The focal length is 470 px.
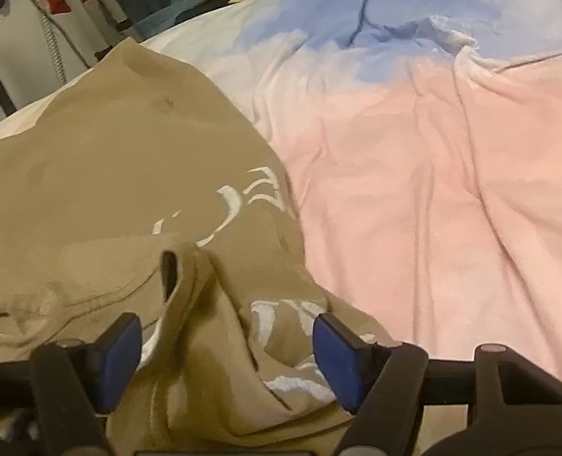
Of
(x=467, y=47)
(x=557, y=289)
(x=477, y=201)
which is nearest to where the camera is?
(x=557, y=289)

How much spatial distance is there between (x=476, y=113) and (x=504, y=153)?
45mm

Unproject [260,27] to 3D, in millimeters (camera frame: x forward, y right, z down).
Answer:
(467, -18, -211)

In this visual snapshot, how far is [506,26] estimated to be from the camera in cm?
34.0

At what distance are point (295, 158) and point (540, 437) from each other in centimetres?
28.7

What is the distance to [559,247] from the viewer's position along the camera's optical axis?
204mm

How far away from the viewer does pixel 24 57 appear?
1.510 metres

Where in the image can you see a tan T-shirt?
[102,173]

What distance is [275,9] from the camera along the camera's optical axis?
1.570 feet

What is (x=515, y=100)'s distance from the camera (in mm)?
285

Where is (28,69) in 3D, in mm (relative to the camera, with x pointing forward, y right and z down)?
(1546, -951, -607)

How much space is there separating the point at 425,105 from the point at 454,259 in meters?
0.137

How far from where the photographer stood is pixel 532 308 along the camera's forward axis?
0.635 ft

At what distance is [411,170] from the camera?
0.936 ft

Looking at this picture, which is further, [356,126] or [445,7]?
[445,7]

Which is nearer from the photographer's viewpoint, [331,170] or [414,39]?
[331,170]

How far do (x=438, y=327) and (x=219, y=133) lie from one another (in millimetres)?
210

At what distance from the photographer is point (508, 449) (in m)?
0.057
